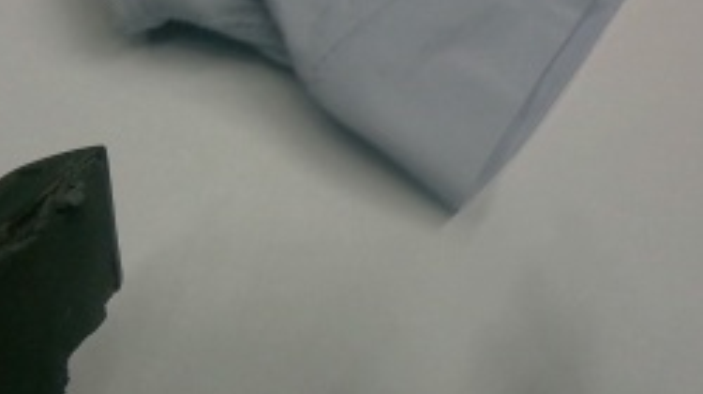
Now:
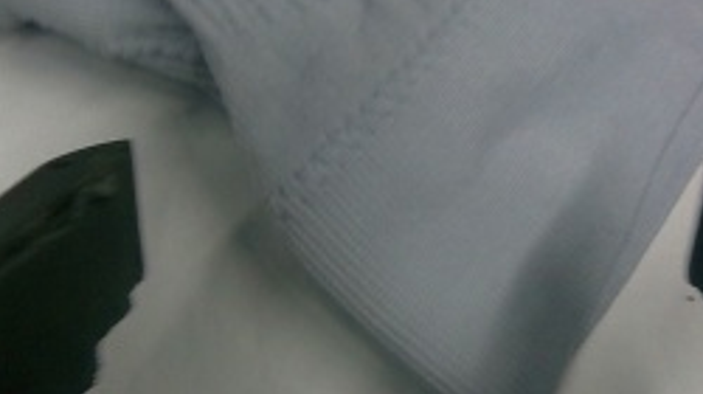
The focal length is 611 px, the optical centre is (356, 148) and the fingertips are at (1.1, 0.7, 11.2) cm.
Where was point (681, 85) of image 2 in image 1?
[550, 43]
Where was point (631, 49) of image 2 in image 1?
[512, 20]
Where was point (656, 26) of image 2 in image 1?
[527, 11]
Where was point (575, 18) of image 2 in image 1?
[472, 1]
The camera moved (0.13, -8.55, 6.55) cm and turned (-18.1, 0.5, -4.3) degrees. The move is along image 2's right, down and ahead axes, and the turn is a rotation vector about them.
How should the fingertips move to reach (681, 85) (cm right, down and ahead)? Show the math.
Match in image 1: (550, 43)
Lens distortion: small
Corrected for the turn = (550, 43) rotated by (18.1, -0.5, 4.3) degrees = (581, -157)
Shift in y = -157 - 85 = -242 px
Pixels from centre = -157 - 148 = -305 px
Depth = (focal length * move down - pixels from centre * move ahead) / shift = (611 * (-8.55) - (-305) * 6.55) / (-242) = (-5224.05 - (-1997.75)) / (-242) = -3226.3 / (-242) = 13.3 cm
Right of the camera = (x - centre x) * depth / focal length = (681 - 356) * 13.3 / 611 = 7.1 cm
Down from the camera = (y - centre y) * depth / focal length = (85 - 148) * 13.3 / 611 = -1.4 cm
From the fingertips = (right, down, depth) - fingertips = (7.1, -1.4, 13.3) - (1.1, 0.7, 11.2) = (6.0, -2.1, 2.1) cm
Between the fingers? no
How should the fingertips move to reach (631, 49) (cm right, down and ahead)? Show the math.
Match in image 1: (512, 20)
Lens distortion: small
Corrected for the turn = (512, 20) rotated by (18.1, -0.5, 4.3) degrees = (544, -189)
Shift in y = -189 - 49 = -238 px
Pixels from centre = -189 - 148 = -337 px
Depth = (focal length * move down - pixels from centre * move ahead) / shift = (611 * (-8.55) - (-337) * 6.55) / (-238) = (-5224.05 - (-2207.35)) / (-238) = -3016.7 / (-238) = 12.7 cm
Right of the camera = (x - centre x) * depth / focal length = (631 - 356) * 12.7 / 611 = 5.7 cm
Down from the camera = (y - centre y) * depth / focal length = (49 - 148) * 12.7 / 611 = -2.1 cm
From the fingertips = (right, down, depth) - fingertips = (5.7, -2.1, 12.7) - (1.1, 0.7, 11.2) = (4.6, -2.8, 1.5) cm
Between the fingers? no
